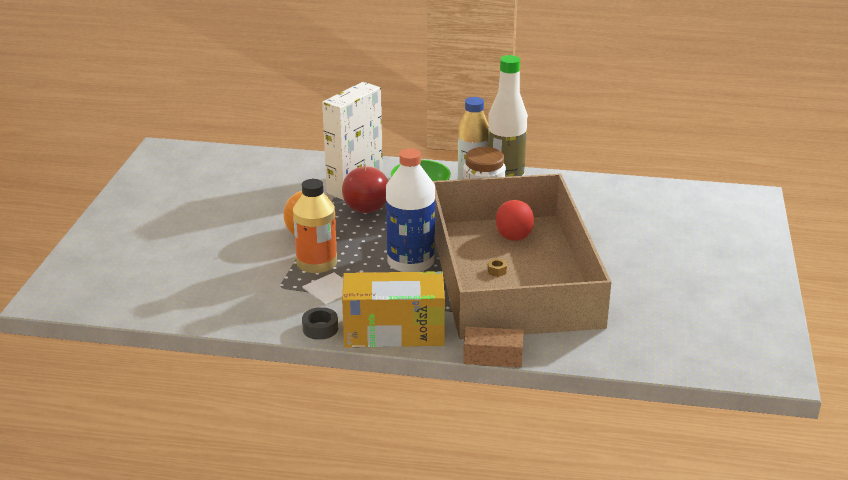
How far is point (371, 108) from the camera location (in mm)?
1842

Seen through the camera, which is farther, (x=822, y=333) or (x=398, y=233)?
(x=822, y=333)

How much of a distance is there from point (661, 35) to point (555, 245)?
3.35 metres

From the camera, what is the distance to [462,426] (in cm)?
278.4

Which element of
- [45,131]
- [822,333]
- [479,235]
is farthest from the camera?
[45,131]

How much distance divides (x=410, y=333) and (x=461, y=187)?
0.33 meters

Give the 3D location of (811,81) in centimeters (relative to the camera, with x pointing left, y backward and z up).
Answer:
(-148.5, -448.6, 60.7)

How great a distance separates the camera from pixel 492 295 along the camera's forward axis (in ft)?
4.98

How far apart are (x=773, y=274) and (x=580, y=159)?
2.28 m

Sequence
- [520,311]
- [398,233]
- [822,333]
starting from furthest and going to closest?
[822,333] → [398,233] → [520,311]

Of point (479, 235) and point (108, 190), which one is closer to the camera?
point (479, 235)

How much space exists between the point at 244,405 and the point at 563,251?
134.9 cm

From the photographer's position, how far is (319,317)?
5.182ft

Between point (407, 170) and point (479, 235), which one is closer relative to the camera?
point (407, 170)

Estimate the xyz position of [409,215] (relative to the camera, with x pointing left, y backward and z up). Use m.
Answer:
(0.020, -1.636, 0.034)

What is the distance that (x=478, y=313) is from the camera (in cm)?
153.1

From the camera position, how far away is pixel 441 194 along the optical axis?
1773mm

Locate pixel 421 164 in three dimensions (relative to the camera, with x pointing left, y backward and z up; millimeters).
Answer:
(4, -1929, 124)

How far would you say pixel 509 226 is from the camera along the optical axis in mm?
1720

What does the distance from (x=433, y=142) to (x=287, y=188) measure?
6.951 feet

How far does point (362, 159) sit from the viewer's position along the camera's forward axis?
1867 millimetres

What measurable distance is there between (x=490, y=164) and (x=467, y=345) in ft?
1.23

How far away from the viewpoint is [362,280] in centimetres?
153.3
